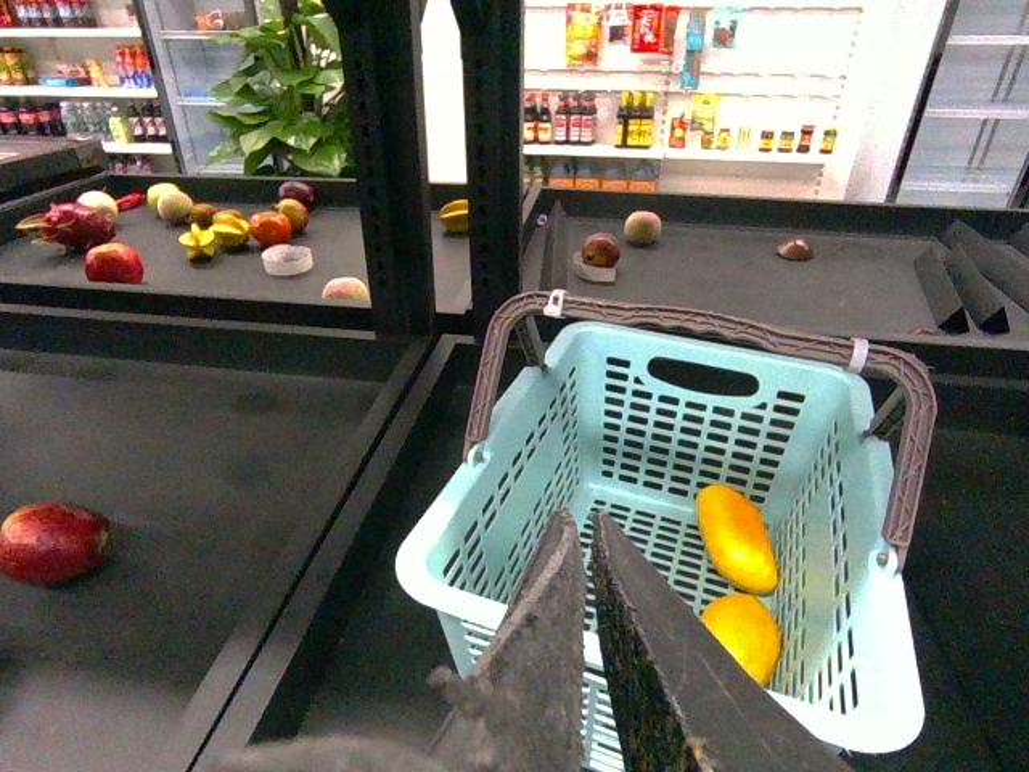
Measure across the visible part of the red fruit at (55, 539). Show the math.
Actual size ≈ 7.7 cm
Edges: (55, 502), (55, 586)
Apparent size = 586 - 502 = 84 px
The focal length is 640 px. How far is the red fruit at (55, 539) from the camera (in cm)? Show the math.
Depth = focal length * actual size / apparent size = 640 * 7.7 / 84 = 58.7 cm
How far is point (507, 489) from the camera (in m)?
0.50
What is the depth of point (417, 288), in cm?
88.8
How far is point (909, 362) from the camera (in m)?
0.38
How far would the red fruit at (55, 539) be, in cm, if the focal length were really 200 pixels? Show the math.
Depth = focal length * actual size / apparent size = 200 * 7.7 / 84 = 18.3 cm
